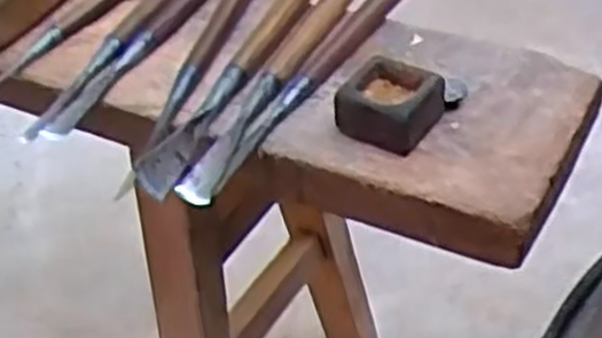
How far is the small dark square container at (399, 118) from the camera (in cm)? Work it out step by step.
Opposite edges: (340, 87), (438, 122)
Actual span ≈ 5.7 cm
Apparent span = √((438 - 340)² + (122 - 87)²) = 104 px
Focal length ≈ 910 px
Depth = focal length × actual span / apparent span = 910 × 5.7 / 104 = 49.9 cm
